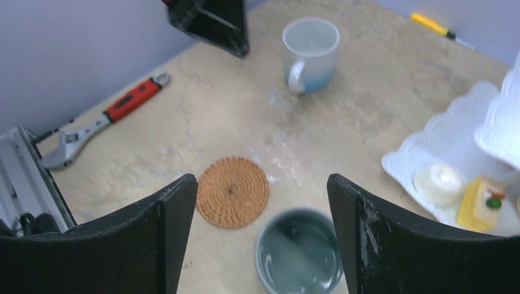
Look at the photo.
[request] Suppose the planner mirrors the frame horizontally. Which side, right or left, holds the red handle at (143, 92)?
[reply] Right.
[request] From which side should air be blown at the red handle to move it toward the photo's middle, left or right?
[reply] Left.
